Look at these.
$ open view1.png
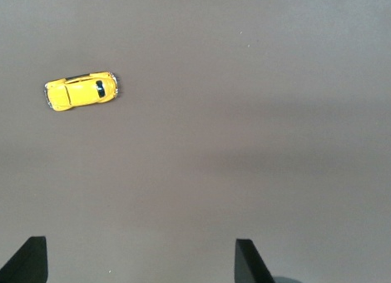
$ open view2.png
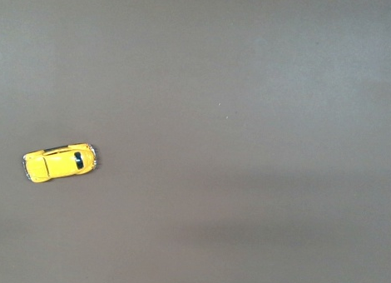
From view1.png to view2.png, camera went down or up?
Up.
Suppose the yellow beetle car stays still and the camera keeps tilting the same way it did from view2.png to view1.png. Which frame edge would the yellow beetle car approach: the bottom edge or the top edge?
The top edge.
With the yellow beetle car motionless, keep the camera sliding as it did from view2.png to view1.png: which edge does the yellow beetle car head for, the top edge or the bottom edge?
The top edge.
